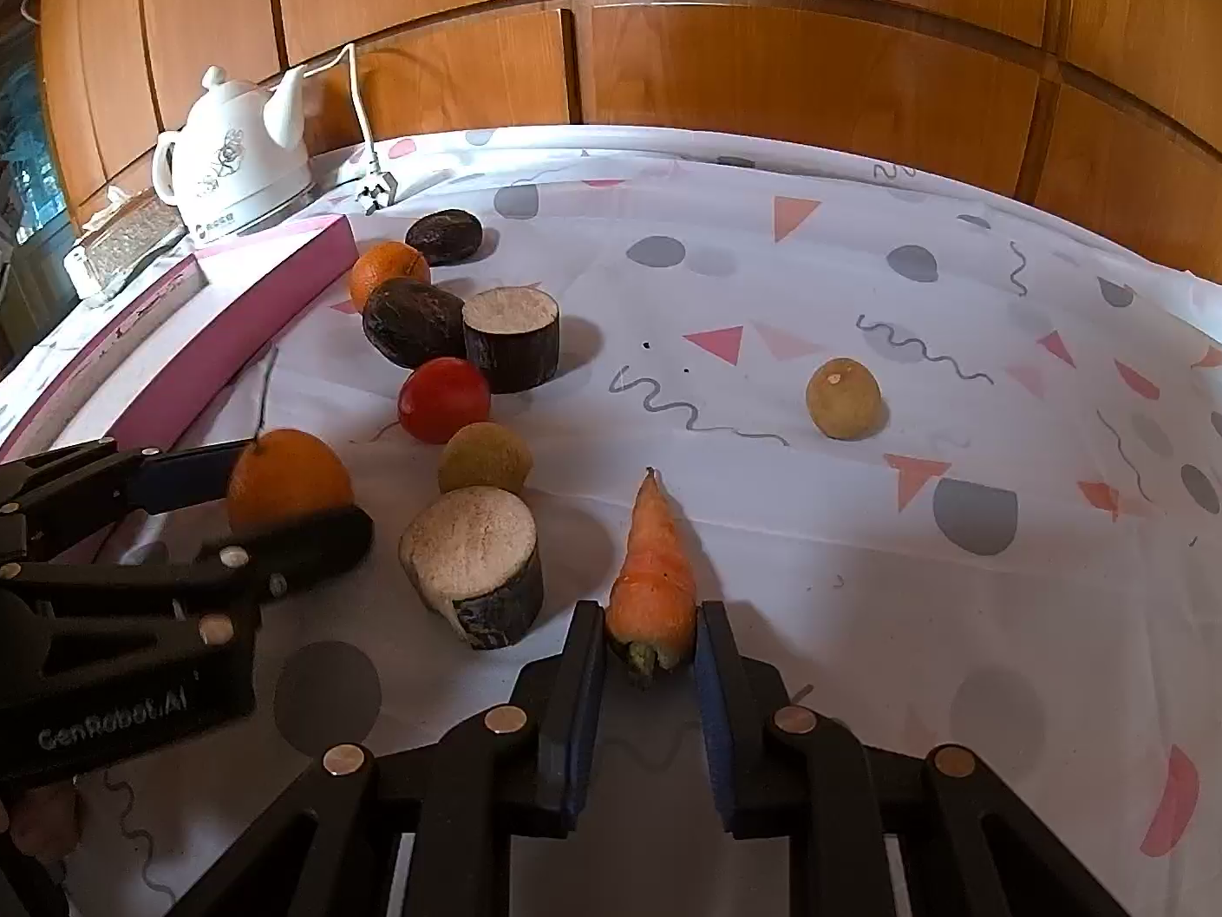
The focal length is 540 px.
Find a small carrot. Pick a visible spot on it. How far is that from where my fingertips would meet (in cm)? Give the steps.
Where the fingertips would meet: pixel (652, 623), depth ≈ 12.9 cm
Small carrot: pixel (652, 612), depth ≈ 11.1 cm
Ahead = object depth - fingertip depth = 11.1 - 12.9 = -1.8 cm
Right of the fingertips ≈ 0.0 cm
Down from the fingertips ≈ -0.8 cm
Total distance = sqrt(ahead^2 + right^2 + down^2) = sqrt((-1.8)^2 + 0.0^2 + (-0.8)^2) = 2.0 cm
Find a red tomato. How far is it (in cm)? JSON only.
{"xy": [445, 396], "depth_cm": 15.8}
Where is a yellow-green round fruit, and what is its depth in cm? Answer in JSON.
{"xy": [484, 451], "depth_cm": 13.9}
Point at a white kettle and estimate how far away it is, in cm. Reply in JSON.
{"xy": [262, 153], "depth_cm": 33.0}
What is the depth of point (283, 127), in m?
0.33
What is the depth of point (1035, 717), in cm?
10.1
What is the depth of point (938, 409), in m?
0.18
